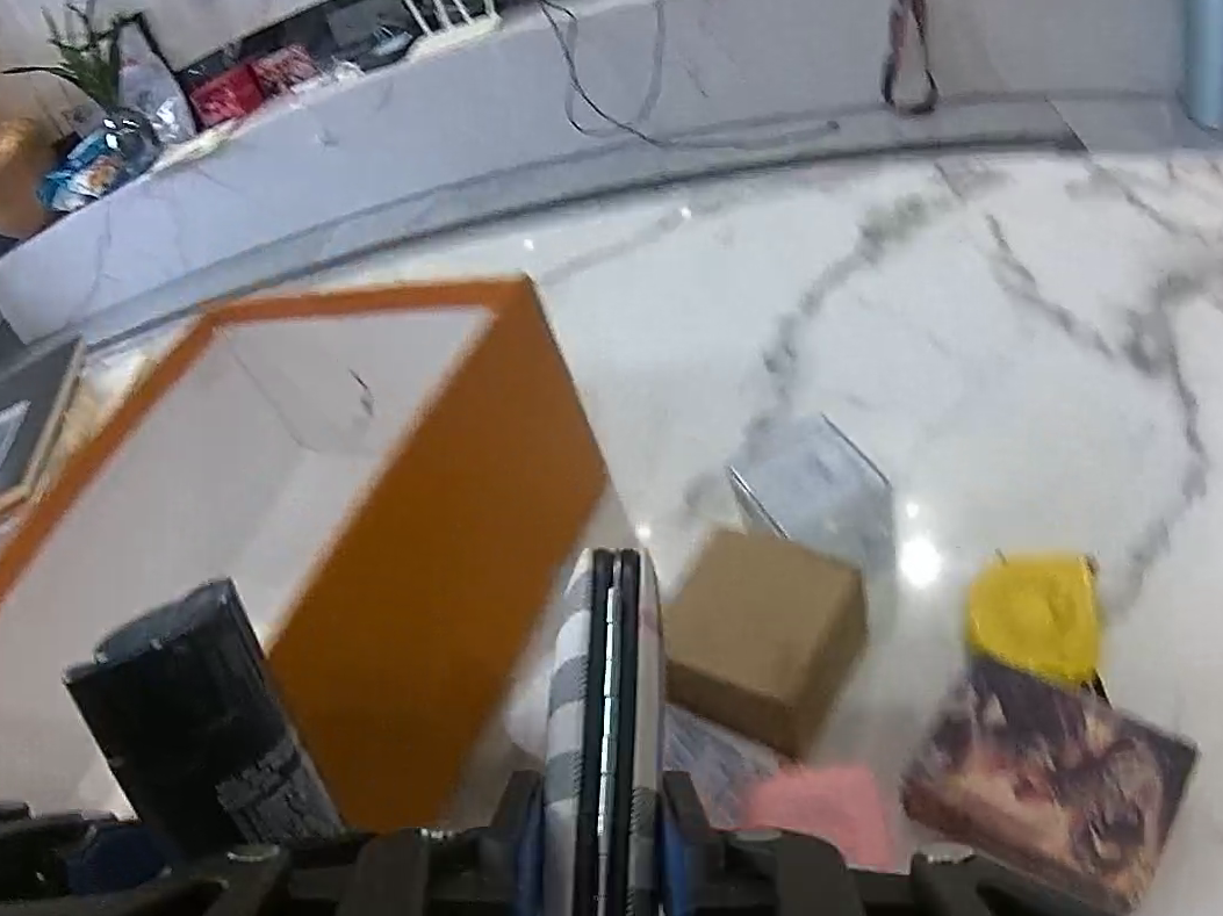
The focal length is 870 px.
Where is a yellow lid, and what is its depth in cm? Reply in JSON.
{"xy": [1033, 614], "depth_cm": 27.4}
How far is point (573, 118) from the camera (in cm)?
154.8
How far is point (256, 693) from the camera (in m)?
0.152
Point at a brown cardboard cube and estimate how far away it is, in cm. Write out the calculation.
Pixel: (768, 619)
Edge pixels: (721, 723), (801, 547)
Size in the image = sqrt((801 - 721)^2 + (723 - 547)^2) = 193 px
Actual size: about 6.5 cm
Distance from the camera = focal length * actual size / size in the image = 870 * 6.5 / 193 = 29.3 cm
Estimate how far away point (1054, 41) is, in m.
1.243
